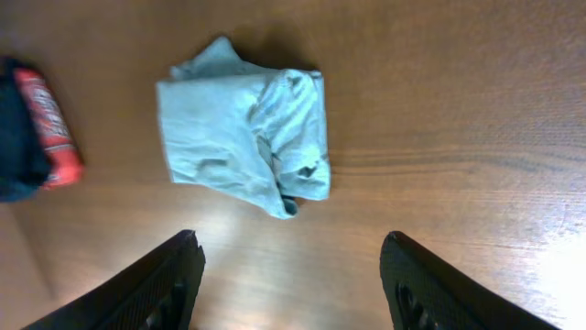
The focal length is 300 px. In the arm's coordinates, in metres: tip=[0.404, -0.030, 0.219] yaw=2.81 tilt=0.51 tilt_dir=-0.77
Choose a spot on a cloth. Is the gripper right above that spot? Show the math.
Cloth: at (243, 111)
Where the gripper would land: (396, 155)
Error right in the image ~ -0.141 m
Error up in the image ~ 0.041 m
Image right, in the arm's axes = (cos(yaw), sin(yaw)) = (cos(2.81), sin(2.81)) = (-0.946, 0.326)
Image up, in the arm's axes = (-sin(yaw), cos(yaw)) = (-0.326, -0.946)
Move = error right * image right + error up * image up = -0.141 * (-0.946, 0.326) + 0.041 * (-0.326, -0.946) = (0.120, -0.085) m
New position = tip + move = (0.404, -0.030) + (0.120, -0.085) = (0.524, -0.115) m
Length of the move = sqrt(0.120**2 + (-0.085)**2) = 0.147 m
Lined up (within 0.02 m)? 0.147 >= 0.02, so no
